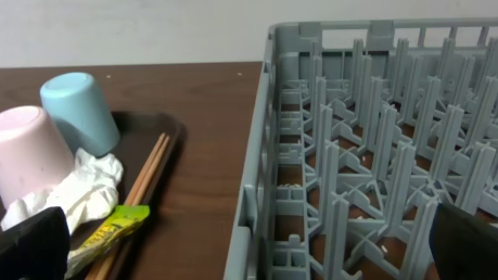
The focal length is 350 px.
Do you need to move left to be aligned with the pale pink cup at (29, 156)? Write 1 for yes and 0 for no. 1
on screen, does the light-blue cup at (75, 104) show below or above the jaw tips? In the shot, the light-blue cup at (75, 104) is above the jaw tips.
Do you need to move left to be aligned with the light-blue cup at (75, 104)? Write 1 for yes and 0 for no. 1
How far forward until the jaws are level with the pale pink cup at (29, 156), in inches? 7.5 in ahead.
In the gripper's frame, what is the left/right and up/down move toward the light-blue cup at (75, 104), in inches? It's 7.4 in to the left and 3.2 in down in the gripper's frame.
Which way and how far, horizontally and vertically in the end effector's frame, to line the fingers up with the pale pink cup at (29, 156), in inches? In the gripper's frame, pointing the fingers straight at the pale pink cup at (29, 156) calls for a shift of 7.8 in to the left and 3.8 in down.
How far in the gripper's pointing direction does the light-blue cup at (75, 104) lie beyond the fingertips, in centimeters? 26.4 cm along the approach axis.
